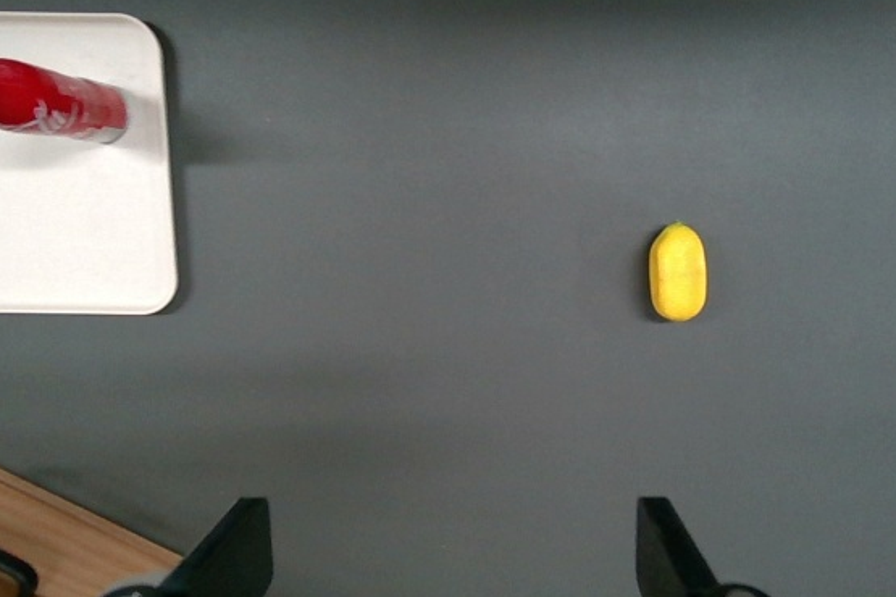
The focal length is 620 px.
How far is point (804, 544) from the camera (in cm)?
62.7
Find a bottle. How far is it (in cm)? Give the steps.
Position in the image: (20, 97)
Edges: (37, 132), (49, 71)
Span in the image = sqrt((49 - 37)**2 + (132 - 71)**2) = 62 px
Actual span ~ 4.7 cm
Depth = focal length * actual span / span in the image = 620 * 4.7 / 62 = 47.0 cm
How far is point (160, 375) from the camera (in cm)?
59.4
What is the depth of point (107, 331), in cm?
58.6
